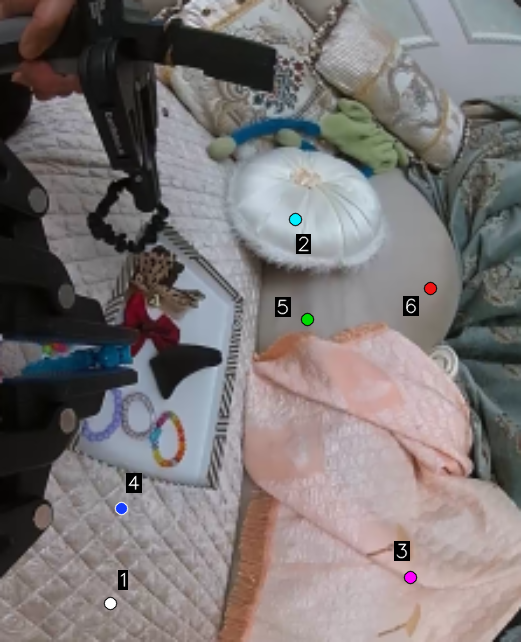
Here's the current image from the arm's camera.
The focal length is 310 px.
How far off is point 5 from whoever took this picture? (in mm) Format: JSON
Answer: {"estimate_mm": 672}
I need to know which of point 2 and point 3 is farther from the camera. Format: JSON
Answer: {"estimate": "point 2"}
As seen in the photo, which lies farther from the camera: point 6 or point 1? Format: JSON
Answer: {"estimate": "point 6"}
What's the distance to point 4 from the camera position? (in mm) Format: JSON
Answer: {"estimate_mm": 281}
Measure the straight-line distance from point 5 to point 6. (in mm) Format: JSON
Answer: {"estimate_mm": 310}
